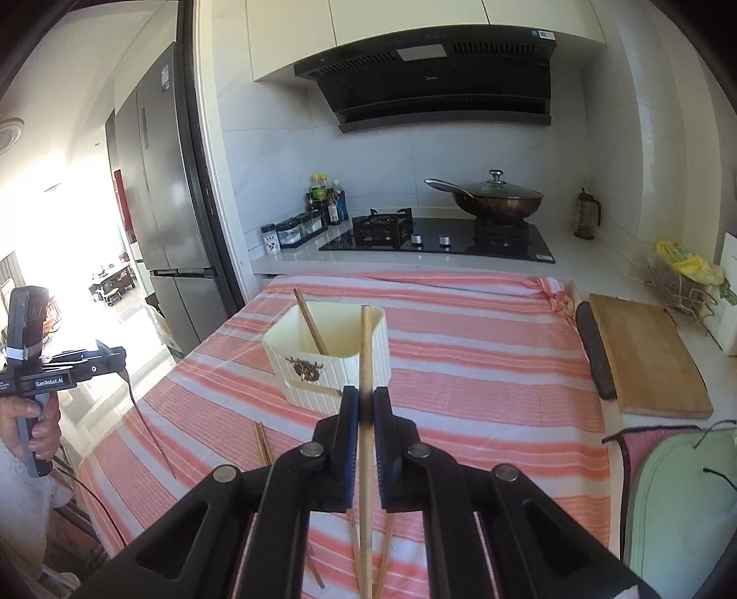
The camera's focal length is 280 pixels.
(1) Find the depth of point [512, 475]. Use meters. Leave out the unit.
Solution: 0.057
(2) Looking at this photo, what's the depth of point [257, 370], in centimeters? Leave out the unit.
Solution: 52.3
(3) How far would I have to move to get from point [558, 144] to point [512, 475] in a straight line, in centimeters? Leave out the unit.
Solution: 126.0
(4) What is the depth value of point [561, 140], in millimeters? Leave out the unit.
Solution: 750
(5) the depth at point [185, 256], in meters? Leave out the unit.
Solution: 1.058
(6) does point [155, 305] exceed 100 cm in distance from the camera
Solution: Yes.
